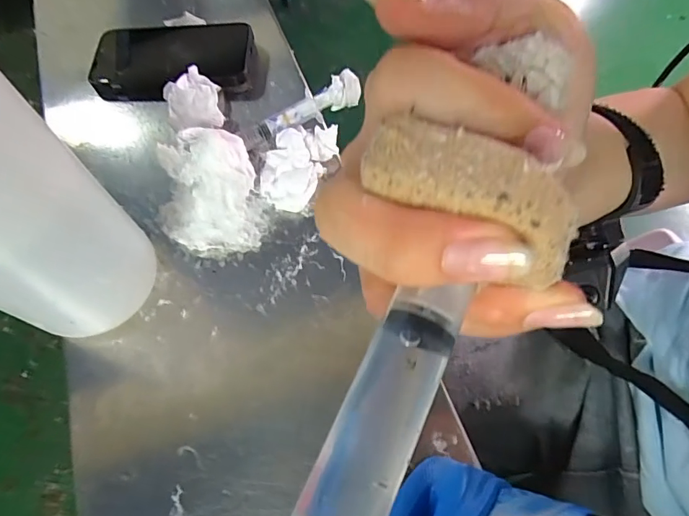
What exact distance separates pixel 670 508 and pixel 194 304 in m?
0.38

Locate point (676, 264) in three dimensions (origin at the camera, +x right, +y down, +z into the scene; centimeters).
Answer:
(27.3, 0.5, 37.4)

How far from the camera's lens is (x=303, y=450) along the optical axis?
28.5 cm

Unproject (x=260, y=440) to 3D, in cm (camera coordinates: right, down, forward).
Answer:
(-5.3, 11.6, 28.9)

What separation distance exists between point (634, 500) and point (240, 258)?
1.177 ft

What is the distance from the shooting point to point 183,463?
283 millimetres

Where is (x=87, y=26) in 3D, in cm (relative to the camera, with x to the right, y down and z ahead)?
(-27.2, -24.5, 48.1)

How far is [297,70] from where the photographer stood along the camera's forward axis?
424 mm

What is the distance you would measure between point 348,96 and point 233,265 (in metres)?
0.17

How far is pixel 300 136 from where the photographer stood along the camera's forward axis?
367 millimetres

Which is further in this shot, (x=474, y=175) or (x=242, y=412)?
(x=242, y=412)

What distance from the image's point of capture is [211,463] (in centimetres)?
28.3

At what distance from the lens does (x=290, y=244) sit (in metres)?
0.35

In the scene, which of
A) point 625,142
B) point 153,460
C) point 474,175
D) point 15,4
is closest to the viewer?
point 474,175

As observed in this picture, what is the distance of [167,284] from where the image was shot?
0.33 metres

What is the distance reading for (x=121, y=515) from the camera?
273mm

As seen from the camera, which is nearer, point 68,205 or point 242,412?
point 68,205

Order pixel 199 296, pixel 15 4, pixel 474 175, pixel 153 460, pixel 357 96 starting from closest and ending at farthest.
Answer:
1. pixel 474 175
2. pixel 153 460
3. pixel 199 296
4. pixel 357 96
5. pixel 15 4

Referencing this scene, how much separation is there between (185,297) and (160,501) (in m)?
0.13

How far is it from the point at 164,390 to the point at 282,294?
0.10m

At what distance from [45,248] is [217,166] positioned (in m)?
0.12

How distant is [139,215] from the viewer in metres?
0.36
